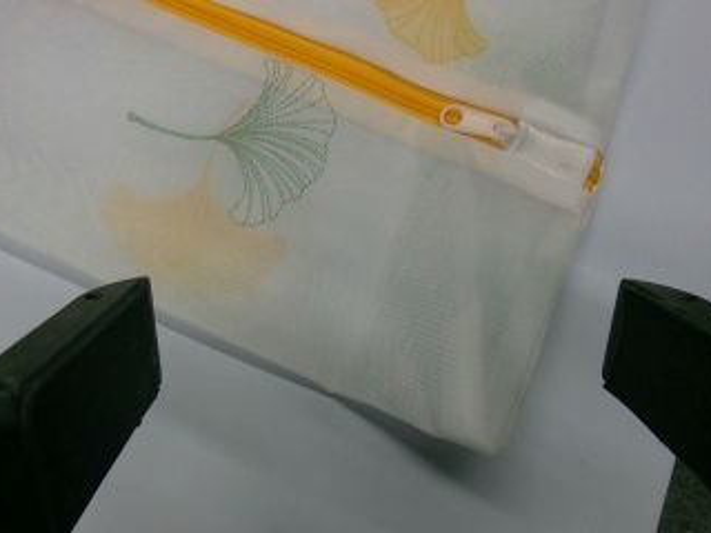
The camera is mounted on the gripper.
Tell me the distance between the camera and the orange zipper at (336, 61). In cm, please.
15.8 cm from the camera.

Tell me the distance between the camera and the spot at (196, 149). In cm, please.
15.1 cm from the camera.

Tell me the distance between the camera and the spot at (565, 165). In cm, please.
15.3 cm from the camera.

Tell me the distance between the camera and the spot at (405, 125). In cm, please.
15.4 cm from the camera.

